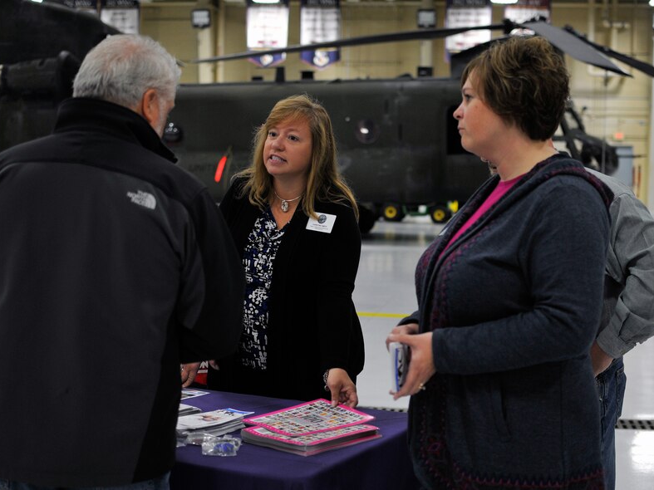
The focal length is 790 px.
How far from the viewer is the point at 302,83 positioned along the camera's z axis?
13.0 m

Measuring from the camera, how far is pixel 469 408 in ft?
5.31

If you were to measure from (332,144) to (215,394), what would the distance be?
0.99 meters

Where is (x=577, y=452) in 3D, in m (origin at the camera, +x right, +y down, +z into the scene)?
(0.50, 0.42, 1.59)

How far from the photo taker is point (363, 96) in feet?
40.7

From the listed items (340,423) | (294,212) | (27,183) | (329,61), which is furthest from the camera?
(329,61)

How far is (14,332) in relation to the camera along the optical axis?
152 centimetres

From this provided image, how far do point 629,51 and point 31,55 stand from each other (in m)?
18.3

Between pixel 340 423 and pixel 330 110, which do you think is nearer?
pixel 340 423

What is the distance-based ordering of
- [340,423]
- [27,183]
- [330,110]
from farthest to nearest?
[330,110] → [340,423] → [27,183]

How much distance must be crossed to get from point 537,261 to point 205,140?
1175 centimetres

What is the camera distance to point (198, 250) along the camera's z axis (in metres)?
1.60

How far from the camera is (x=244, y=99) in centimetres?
1273

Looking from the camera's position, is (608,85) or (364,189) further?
(608,85)

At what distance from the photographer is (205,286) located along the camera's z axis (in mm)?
1617

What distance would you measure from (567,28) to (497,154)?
7804mm

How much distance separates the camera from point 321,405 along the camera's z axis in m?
2.34

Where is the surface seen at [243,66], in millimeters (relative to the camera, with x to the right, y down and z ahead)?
(-2381, -5111, 22819)

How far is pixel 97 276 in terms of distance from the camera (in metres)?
1.51

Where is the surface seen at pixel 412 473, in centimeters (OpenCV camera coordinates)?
(24, 63, 218)

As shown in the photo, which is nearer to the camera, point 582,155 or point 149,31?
point 582,155

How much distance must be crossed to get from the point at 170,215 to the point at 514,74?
749mm

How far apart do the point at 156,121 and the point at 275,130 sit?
1.12 metres
